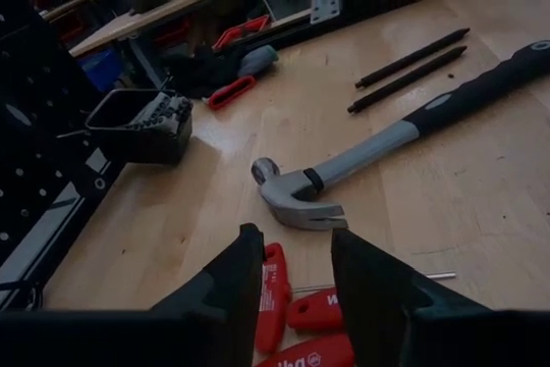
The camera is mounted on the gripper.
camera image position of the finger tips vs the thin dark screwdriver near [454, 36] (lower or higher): lower
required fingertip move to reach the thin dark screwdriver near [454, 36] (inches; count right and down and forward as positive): [8.3, -3.5, 12.7]
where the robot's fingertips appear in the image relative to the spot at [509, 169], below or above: below
